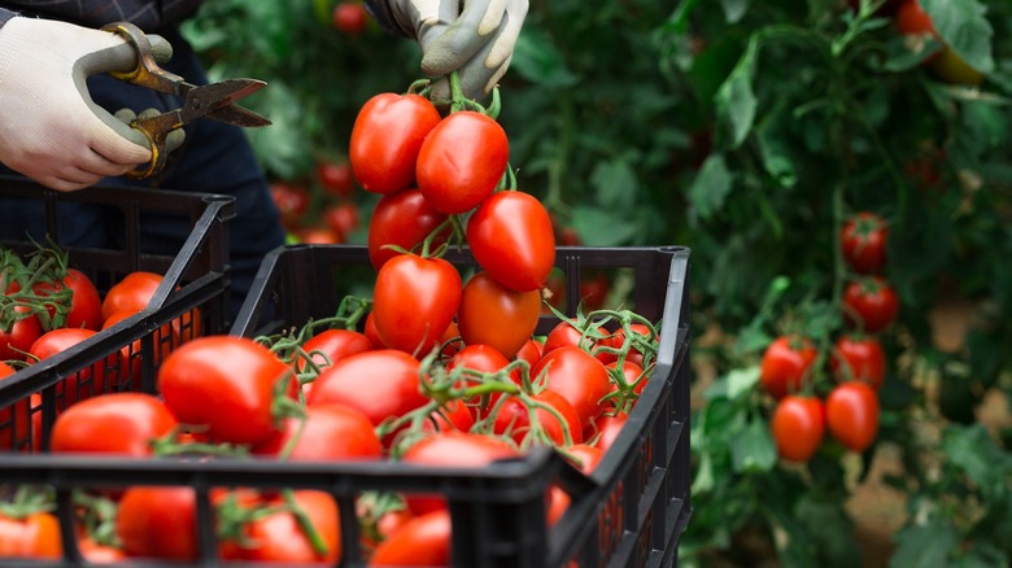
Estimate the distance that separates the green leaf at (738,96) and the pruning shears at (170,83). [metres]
0.6 m.

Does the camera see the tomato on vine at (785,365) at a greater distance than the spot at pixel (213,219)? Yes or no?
Yes.

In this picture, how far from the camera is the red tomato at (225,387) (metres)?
1.0 m.

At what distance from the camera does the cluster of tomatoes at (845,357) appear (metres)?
1.7 m.

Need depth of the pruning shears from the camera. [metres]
1.2 m.

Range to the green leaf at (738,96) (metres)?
1.6 m.

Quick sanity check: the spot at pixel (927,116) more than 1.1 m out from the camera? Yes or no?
Yes.

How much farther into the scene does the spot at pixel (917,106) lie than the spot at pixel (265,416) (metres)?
0.7 m.

